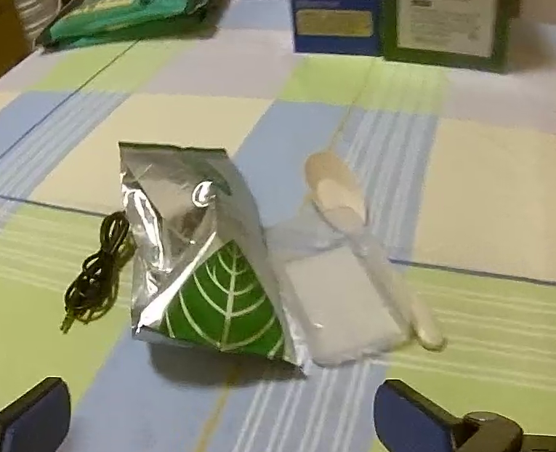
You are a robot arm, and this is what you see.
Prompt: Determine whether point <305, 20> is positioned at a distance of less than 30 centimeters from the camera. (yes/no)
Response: no

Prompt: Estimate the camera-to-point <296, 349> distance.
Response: roughly 28 centimeters

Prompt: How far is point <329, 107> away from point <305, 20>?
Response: roughly 12 centimeters

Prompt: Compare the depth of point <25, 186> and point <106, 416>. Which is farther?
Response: point <25, 186>

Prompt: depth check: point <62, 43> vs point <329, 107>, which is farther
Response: point <62, 43>

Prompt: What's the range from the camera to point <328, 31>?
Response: roughly 53 centimeters

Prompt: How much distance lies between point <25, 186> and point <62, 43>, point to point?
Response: roughly 30 centimeters

